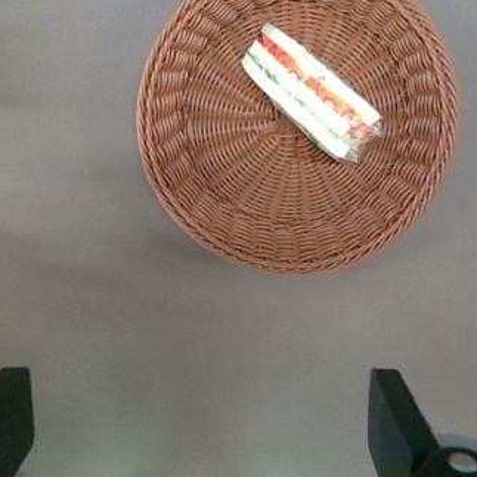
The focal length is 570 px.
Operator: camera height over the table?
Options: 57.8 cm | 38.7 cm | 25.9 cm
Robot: 57.8 cm
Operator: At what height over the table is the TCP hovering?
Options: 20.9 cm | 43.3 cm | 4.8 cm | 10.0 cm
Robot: 43.3 cm
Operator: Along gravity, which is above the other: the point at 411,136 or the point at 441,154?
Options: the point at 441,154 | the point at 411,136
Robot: the point at 441,154
